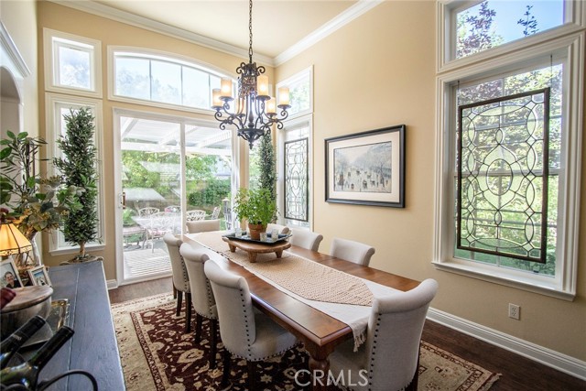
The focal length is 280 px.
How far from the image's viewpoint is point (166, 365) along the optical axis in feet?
7.27

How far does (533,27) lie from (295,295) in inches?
115

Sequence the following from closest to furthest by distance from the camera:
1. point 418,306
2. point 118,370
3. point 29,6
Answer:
point 118,370
point 418,306
point 29,6

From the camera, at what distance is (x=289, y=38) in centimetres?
453

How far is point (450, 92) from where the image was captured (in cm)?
284

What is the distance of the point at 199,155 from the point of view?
15.6 feet

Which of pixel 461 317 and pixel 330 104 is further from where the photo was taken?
pixel 330 104

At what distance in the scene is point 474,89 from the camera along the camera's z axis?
2.70 meters

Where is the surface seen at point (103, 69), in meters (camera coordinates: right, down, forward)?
(-2.61, -1.74, 3.79)

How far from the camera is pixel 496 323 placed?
2.50 meters

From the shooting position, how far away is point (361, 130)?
146 inches

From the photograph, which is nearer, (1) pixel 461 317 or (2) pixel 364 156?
(1) pixel 461 317

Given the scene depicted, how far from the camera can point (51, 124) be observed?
11.4 feet

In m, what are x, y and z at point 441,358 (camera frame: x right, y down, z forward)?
(1.24, 1.36, 2.30)

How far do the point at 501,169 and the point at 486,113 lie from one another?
0.55 metres

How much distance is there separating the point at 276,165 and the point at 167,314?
324 cm

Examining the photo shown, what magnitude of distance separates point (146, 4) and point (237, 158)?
2545 millimetres

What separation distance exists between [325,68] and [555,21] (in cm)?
268

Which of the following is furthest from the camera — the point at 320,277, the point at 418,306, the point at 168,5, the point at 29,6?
the point at 168,5

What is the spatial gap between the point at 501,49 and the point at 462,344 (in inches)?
104

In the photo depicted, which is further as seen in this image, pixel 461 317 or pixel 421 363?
pixel 461 317

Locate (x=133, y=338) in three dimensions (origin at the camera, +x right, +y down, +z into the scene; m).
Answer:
(-1.52, 1.36, 2.62)

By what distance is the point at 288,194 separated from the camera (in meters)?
5.32
